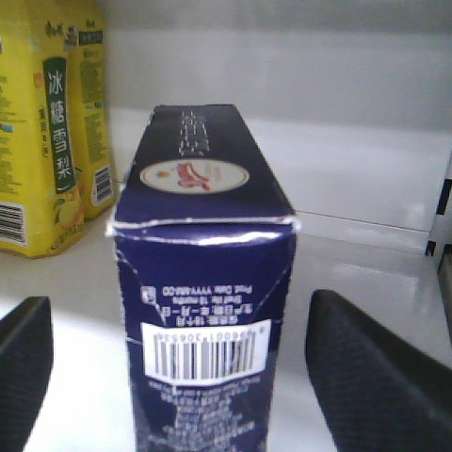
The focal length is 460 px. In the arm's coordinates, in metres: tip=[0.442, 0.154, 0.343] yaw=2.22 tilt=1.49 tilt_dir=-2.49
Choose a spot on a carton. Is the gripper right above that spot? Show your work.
Carton: pixel (201, 311)
Spot straight below the gripper: (181, 328)
Gap right in the image ≈ 0.004 m
Gap up in the image ≈ -0.009 m, ignoring height (the point only appears above the landing spot because of the viewpoint)
Image right, in the arm's axes = (cos(yaw), sin(yaw)) = (cos(2.22), sin(2.22)) = (-0.605, 0.797)
Image up, in the arm's axes = (-sin(yaw), cos(yaw)) = (-0.797, -0.605)
Move = gap right * image right + gap up * image up = 0.004 * (-0.605, 0.797) + (-0.009) * (-0.797, -0.605) = (0.005, 0.009) m
New position = tip + move = (0.442, 0.154) + (0.005, 0.009) = (0.447, 0.163) m
Distance to move = sqrt(0.005^2 + 0.009^2) = 0.010 m
Lined up (within 0.02 m)? 0.010 < 0.02, so yes
